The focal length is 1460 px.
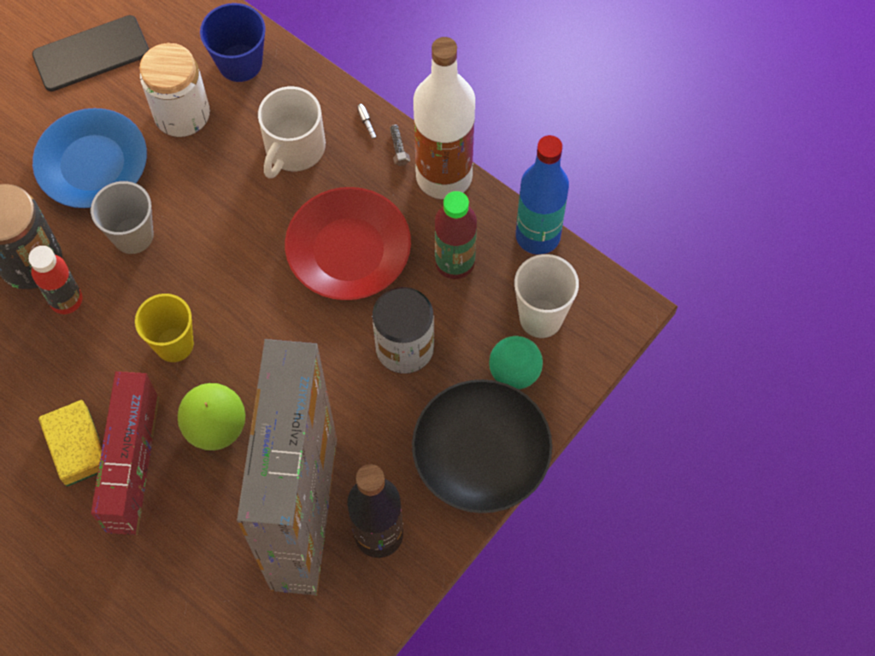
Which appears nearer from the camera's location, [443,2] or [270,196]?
[270,196]

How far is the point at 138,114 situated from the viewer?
2.00 meters

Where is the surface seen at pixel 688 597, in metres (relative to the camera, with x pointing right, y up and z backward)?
(0.436, -0.469, -2.537)

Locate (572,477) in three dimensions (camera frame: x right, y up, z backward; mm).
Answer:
(242, -270, -2622)

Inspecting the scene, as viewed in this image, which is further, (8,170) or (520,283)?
(8,170)

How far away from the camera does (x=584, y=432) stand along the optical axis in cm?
265.6

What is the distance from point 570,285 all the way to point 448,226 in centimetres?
17.0

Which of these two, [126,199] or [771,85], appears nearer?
[126,199]

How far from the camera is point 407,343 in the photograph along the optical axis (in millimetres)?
1757

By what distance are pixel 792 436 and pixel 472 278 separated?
99.5cm

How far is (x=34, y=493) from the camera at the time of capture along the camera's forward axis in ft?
5.88

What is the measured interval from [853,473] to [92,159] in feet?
4.80

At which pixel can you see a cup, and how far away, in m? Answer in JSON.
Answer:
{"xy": [544, 292], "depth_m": 1.870}

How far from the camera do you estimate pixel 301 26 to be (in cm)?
300.2

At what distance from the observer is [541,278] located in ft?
6.04

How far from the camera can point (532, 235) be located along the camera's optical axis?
1.87m

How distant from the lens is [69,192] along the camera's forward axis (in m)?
1.94

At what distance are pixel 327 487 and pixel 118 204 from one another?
477 millimetres

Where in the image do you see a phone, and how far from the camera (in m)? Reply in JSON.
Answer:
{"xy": [90, 53], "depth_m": 2.031}
